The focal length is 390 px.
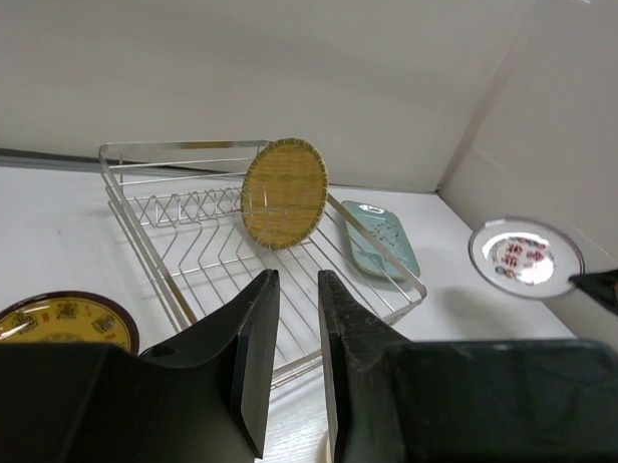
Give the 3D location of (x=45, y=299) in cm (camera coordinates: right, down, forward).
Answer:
(-29.8, 7.7, 44.1)

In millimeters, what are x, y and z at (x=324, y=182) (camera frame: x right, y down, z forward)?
(23, -71, 576)

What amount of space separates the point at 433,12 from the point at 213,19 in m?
0.430

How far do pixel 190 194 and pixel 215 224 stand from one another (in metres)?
0.070

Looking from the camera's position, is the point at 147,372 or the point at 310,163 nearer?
the point at 147,372

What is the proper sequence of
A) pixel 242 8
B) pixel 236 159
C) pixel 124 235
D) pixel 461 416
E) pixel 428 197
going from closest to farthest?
pixel 461 416
pixel 124 235
pixel 242 8
pixel 236 159
pixel 428 197

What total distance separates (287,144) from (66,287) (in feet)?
1.174

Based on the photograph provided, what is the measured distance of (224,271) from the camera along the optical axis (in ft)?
1.928

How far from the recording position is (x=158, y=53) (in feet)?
2.018

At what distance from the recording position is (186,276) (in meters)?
0.554

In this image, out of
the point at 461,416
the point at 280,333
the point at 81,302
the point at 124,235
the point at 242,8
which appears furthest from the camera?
the point at 242,8

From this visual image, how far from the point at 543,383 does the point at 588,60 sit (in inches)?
38.80

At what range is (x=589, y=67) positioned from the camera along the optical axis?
0.774m

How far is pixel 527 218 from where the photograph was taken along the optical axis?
0.683m

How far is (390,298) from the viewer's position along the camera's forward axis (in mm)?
665

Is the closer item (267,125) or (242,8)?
(242,8)

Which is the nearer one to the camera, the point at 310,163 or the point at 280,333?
the point at 280,333

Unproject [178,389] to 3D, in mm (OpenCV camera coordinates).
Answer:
(-16, 19, 47)

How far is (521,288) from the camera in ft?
1.968

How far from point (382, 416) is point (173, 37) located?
687mm

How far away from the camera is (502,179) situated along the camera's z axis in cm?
95.8

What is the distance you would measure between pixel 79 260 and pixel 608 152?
935mm

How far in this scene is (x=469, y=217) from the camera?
1045mm
